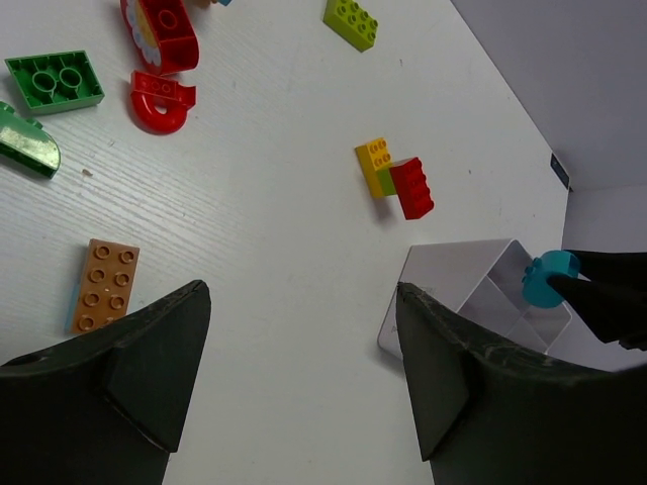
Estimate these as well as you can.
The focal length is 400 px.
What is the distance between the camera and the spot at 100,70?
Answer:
about 295 mm
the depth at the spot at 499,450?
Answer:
about 68 mm
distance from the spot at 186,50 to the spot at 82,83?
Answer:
about 78 mm
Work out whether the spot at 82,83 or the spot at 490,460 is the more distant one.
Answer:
the spot at 82,83
